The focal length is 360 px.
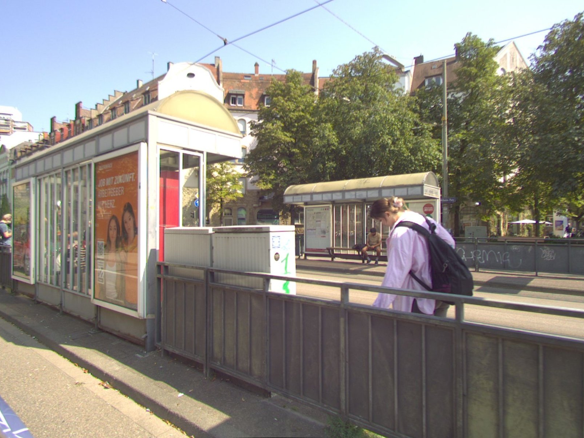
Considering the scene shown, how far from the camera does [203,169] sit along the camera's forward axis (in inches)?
173

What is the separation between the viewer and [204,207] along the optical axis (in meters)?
4.43

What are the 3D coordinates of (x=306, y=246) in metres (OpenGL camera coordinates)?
(0.57, -1.07, -14.52)

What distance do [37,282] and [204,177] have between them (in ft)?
13.8

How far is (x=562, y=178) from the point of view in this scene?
60.1 ft

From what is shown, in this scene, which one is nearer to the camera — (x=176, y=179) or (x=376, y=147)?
(x=176, y=179)

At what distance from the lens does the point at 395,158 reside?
21226mm

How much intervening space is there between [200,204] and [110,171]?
114 centimetres

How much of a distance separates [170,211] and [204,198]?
17.1 inches

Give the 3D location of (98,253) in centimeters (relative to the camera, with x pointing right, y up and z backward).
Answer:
(-240, -42, -444)

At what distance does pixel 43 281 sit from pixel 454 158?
2195 cm

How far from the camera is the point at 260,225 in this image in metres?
2.91

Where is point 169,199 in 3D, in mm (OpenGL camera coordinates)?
(-1468, 234, -4312)

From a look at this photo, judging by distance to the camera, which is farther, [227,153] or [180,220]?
[227,153]

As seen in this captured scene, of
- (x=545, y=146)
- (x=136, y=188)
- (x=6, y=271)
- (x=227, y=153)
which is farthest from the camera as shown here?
(x=545, y=146)

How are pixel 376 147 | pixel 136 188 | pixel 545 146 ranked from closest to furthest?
pixel 136 188, pixel 545 146, pixel 376 147

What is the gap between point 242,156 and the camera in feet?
16.4

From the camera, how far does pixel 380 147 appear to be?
20.9 meters

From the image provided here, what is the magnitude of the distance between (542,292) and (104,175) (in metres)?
8.81

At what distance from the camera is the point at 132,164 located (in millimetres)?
3999

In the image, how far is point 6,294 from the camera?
24.1 feet

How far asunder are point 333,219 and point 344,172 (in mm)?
15827

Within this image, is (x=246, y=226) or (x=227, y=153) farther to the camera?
(x=227, y=153)
